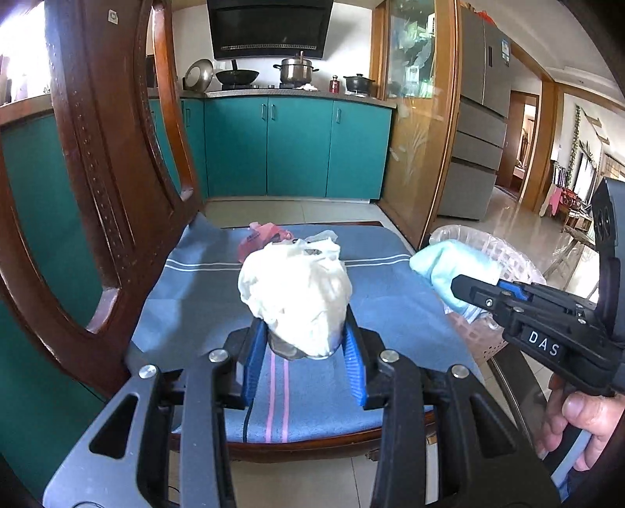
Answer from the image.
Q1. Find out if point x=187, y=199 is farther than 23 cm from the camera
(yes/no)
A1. Yes

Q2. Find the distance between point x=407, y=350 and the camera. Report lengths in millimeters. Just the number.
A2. 251

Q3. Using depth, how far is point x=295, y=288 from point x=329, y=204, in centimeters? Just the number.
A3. 163.7

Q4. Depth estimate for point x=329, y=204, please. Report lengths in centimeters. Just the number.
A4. 168.4

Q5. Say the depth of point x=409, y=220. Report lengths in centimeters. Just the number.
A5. 134.5

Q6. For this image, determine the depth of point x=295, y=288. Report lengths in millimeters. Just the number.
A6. 97

